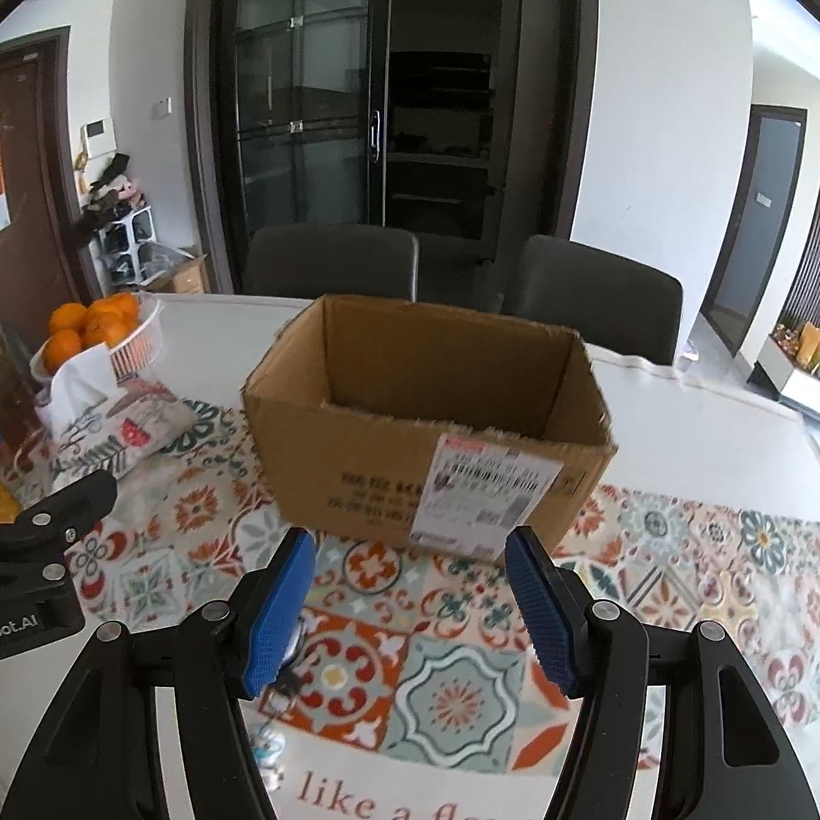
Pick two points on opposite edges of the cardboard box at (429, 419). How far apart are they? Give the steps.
Physical size: about 20.2 cm
Edge pixels: (411, 544), (446, 307)
Size in pixels = sqrt((446 - 411)^2 + (544 - 307)^2) = 240 px
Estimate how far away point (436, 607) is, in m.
0.29
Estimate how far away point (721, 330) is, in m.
2.49
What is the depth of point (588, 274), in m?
0.69
